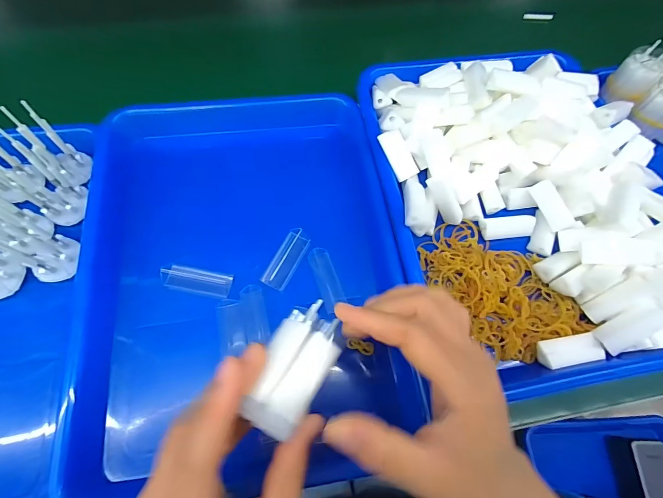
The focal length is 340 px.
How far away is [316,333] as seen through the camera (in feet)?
0.615

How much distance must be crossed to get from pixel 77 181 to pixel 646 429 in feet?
2.781

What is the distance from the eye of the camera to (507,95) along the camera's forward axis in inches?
11.87

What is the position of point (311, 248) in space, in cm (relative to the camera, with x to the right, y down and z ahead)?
(-1.8, 0.0, 30.1)

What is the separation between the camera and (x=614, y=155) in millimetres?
301

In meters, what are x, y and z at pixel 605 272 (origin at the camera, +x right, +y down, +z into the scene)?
(0.218, 0.019, 0.268)

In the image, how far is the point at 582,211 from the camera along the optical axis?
0.942ft

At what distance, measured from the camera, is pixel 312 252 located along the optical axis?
0.300 metres

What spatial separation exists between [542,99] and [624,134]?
0.268ft

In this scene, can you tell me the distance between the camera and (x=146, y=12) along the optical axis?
194.0 centimetres

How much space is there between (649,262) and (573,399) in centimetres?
14.0

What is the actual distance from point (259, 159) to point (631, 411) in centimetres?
114.6

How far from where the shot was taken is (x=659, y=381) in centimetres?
26.3

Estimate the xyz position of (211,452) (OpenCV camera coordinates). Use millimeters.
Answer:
(-48, 81, 134)

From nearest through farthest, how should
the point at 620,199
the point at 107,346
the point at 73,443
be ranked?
the point at 73,443 → the point at 107,346 → the point at 620,199

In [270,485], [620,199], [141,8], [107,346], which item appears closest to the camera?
[270,485]

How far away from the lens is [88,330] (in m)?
0.244

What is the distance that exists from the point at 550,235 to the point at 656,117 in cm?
17.1

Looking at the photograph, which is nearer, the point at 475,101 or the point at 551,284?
the point at 551,284

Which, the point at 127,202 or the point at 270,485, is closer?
the point at 270,485

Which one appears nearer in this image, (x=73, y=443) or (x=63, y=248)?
(x=73, y=443)

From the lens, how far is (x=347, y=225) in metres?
0.304

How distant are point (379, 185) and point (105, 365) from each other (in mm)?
260
